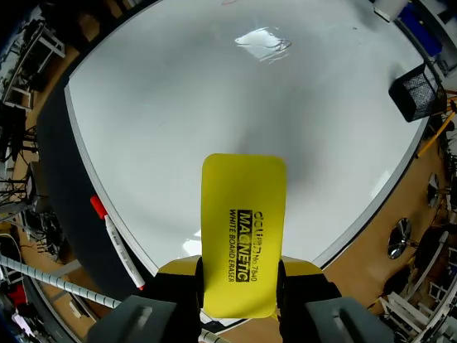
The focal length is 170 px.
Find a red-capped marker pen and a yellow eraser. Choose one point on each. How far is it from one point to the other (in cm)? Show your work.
Red-capped marker pen: pixel (117, 243), depth ≈ 19.3 cm
Yellow eraser: pixel (243, 227), depth ≈ 9.1 cm
Gap across the image ≈ 18.7 cm
Depth gap = 19.3 - 9.1 = 10.2 cm
Distance = √(gap across the image² + depth gap²) = √(18.7² + 10.2²) = 21.3 cm
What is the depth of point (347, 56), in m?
0.194
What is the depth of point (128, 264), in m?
0.193
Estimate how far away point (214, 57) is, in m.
0.195
